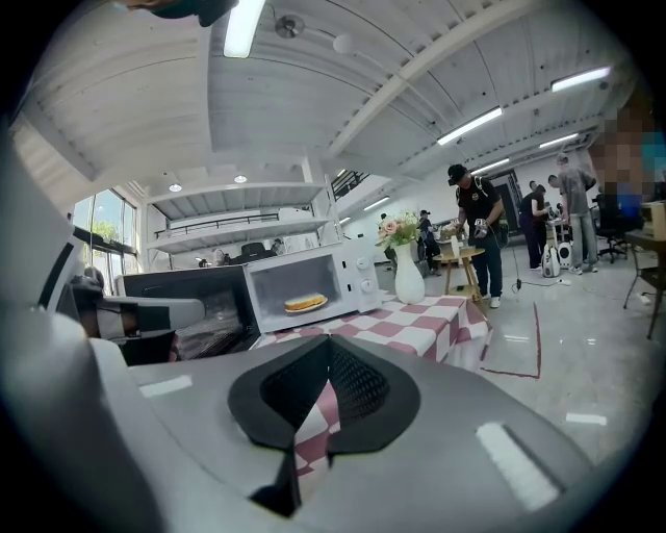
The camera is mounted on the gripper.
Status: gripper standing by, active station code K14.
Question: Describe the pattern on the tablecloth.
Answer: Pink and white checks.

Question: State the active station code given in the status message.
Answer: The active station code is K14.

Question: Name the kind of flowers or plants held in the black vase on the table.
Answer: The vase is white; it holds pale flowers with greenery.

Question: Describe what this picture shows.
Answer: A wide-angle view of a bright indoor workspace shows an open microwave with food inside, a vase of flowers on a table with a cloth, and several people standing in the background.

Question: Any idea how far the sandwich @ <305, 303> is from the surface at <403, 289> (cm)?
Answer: Roughly 33.4 centimeters.

